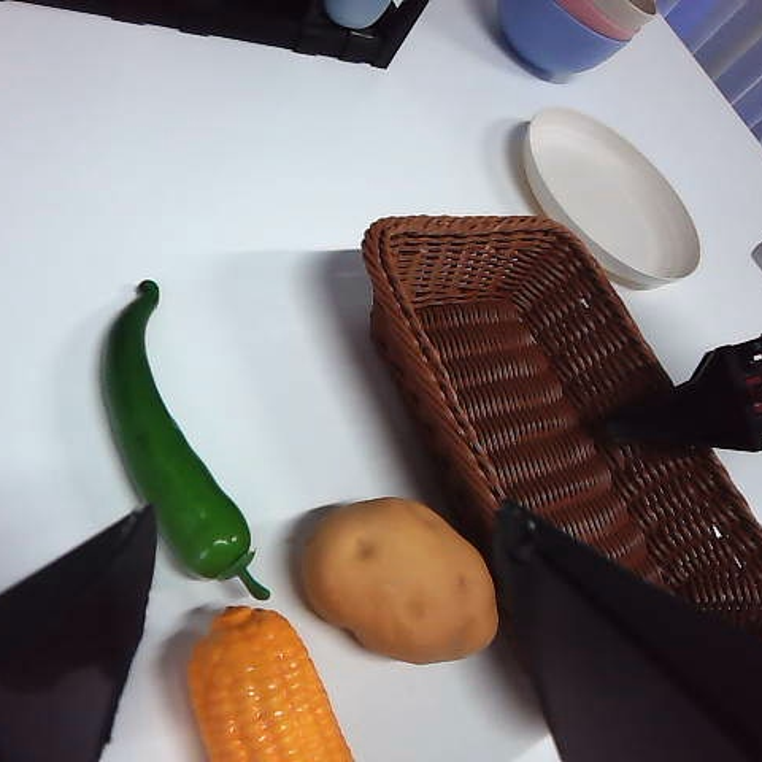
The depth of the corn is 10.4 in.
The lateral move that lines the hand up with the corn is 0.8 in left.
